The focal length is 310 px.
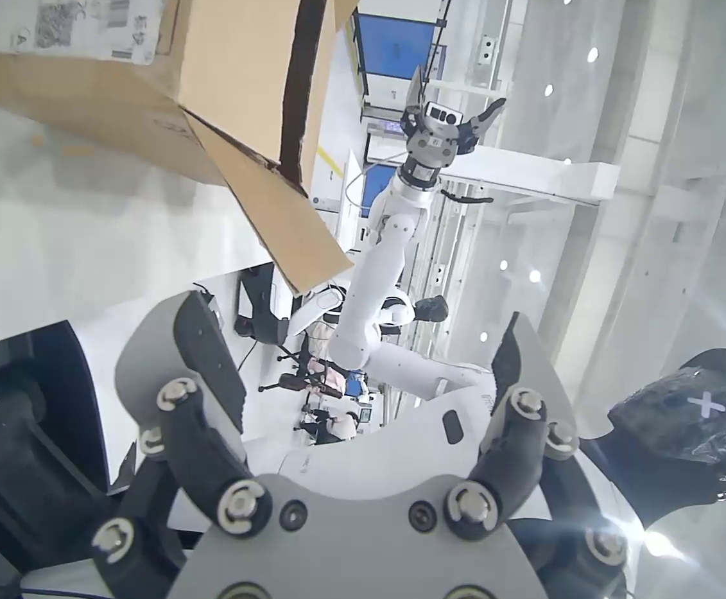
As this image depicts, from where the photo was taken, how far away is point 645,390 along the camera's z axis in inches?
16.56

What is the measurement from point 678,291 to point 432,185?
5395 millimetres

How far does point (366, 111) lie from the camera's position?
17.838ft

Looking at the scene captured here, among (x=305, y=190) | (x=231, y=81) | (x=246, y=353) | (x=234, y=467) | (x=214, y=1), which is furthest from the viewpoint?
(x=246, y=353)

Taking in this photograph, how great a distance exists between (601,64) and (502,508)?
6486 millimetres

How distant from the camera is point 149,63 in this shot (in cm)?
15.4

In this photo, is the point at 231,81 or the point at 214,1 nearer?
the point at 214,1

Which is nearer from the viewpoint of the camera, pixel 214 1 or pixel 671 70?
pixel 214 1

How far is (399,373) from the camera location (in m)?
0.667

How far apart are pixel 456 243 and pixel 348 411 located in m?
4.071

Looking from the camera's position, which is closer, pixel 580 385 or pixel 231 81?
pixel 231 81

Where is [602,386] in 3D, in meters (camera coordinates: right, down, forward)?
(3.956, 1.451, 4.940)

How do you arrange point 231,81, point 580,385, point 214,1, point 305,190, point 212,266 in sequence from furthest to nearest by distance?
point 580,385
point 212,266
point 305,190
point 231,81
point 214,1

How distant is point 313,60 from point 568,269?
6193 millimetres

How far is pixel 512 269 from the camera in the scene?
20.633 ft

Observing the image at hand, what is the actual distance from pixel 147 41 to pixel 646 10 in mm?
6332

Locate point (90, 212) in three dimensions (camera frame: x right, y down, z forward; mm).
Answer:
(-263, -84, 281)

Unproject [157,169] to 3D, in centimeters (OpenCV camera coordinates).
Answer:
(-25.0, -15.8, 36.1)

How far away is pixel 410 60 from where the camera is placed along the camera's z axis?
3783 mm

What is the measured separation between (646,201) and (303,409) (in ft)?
19.745

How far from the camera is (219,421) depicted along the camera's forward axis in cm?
8.3

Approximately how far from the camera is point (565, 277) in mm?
5358

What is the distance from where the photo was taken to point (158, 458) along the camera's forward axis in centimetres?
7.7
